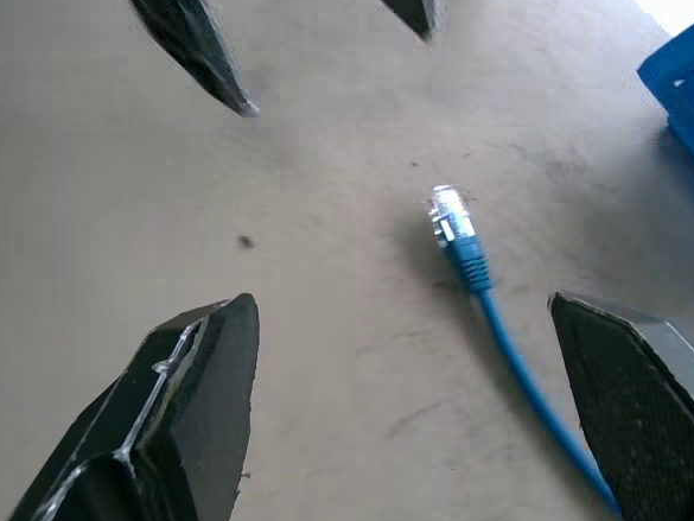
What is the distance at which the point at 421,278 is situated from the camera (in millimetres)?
170

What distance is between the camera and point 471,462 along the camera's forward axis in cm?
14.4

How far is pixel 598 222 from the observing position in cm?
18.5

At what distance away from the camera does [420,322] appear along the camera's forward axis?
163 millimetres

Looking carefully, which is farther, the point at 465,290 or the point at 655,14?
the point at 655,14

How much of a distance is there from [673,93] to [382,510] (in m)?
0.186

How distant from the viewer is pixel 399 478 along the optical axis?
0.140 metres

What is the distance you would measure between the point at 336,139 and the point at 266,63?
0.166 ft

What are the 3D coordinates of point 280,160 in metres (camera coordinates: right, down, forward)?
(-0.026, -0.040, 0.186)

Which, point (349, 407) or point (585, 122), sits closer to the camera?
point (349, 407)

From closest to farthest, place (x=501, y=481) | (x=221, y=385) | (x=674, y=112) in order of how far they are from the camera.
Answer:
(x=221, y=385), (x=501, y=481), (x=674, y=112)

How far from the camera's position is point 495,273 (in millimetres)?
173

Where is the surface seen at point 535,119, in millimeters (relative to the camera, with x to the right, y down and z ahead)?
(84, -63, 205)

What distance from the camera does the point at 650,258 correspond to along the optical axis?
0.588 ft

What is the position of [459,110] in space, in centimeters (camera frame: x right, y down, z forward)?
(4.9, -6.5, 20.3)

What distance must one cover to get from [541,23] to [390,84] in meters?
0.090

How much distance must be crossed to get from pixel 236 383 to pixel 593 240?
15.5 cm

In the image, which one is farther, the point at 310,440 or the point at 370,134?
the point at 370,134

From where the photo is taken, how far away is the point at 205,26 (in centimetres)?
13.6

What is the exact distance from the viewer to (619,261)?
17.8 centimetres

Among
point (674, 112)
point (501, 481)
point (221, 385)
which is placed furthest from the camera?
point (674, 112)

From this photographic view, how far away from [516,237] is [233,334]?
131mm

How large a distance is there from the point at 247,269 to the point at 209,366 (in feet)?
0.318
